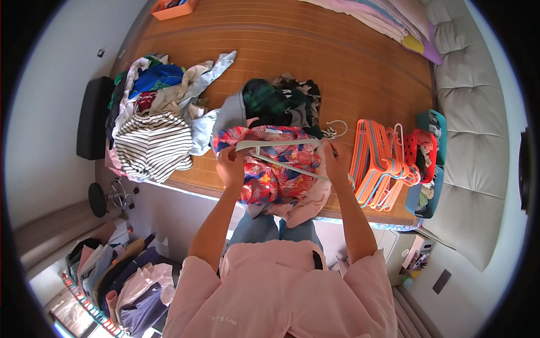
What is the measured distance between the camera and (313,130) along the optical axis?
692 mm

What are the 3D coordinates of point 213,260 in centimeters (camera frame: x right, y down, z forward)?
(-12.0, 19.7, 32.7)

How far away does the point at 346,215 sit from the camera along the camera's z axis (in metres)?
0.381

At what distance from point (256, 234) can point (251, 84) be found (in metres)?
0.521

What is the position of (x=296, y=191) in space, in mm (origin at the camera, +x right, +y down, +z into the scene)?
(104, 79, 648)

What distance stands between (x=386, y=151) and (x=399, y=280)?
1.091 meters

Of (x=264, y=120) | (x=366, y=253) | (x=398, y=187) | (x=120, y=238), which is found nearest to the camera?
(x=366, y=253)

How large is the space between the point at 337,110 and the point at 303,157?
30.7 cm

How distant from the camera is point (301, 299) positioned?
0.218 metres

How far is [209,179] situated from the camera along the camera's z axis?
770 millimetres

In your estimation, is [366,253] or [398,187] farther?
[398,187]

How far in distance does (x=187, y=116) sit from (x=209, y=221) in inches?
20.35

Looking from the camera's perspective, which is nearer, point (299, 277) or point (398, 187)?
point (299, 277)

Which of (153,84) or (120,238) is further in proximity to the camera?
(120,238)

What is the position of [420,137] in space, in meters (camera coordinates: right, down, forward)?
(0.658, -0.142, 0.520)

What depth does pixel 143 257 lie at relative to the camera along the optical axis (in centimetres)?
82.0

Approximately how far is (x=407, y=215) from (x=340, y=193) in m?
0.726

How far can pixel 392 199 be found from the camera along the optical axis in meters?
0.669

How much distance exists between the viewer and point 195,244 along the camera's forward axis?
0.334 m

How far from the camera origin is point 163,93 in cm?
63.0

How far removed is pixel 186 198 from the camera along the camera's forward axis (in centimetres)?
130.4

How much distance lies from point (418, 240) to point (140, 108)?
5.629 feet

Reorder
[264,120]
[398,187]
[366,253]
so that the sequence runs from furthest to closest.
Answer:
1. [398,187]
2. [264,120]
3. [366,253]
